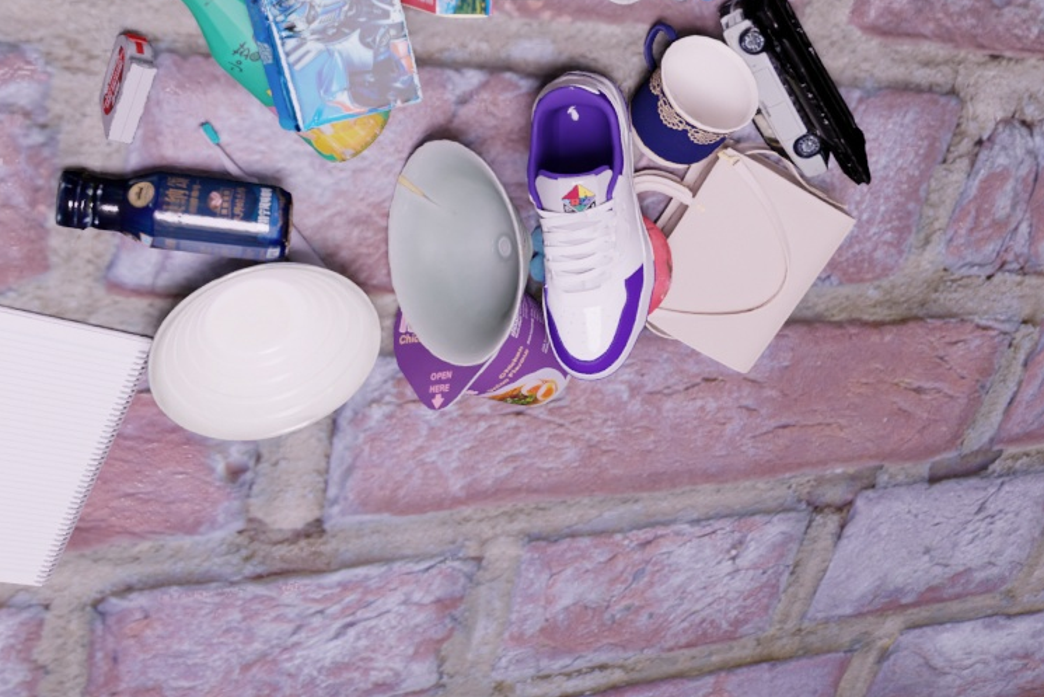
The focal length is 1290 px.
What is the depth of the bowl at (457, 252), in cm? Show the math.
Opposite edges: (456, 141), (456, 365)
Real span ~ 17.3 cm
Span in the image = 365 - 141 = 224 px
Depth = focal length * real span / span in the image = 1290 * 17.3 / 224 = 99.6 cm
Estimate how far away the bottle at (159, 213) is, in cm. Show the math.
Opposite edges: (57, 193), (291, 226)
Real span ~ 16.8 cm
Span in the image = sqrt((291 - 57)**2 + (226 - 193)**2) = 236 px
Depth = focal length * real span / span in the image = 1290 * 16.8 / 236 = 91.8 cm
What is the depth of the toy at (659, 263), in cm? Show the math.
Opposite edges: (534, 229), (673, 273)
Real span ~ 12.2 cm
Span in the image = sqrt((673 - 534)**2 + (273 - 229)**2) = 146 px
Depth = focal length * real span / span in the image = 1290 * 12.2 / 146 = 107.8 cm
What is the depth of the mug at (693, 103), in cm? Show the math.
Opposite edges: (666, 24), (666, 166)
Real span ~ 11.6 cm
Span in the image = 166 - 24 = 142 px
Depth = focal length * real span / span in the image = 1290 * 11.6 / 142 = 105.4 cm
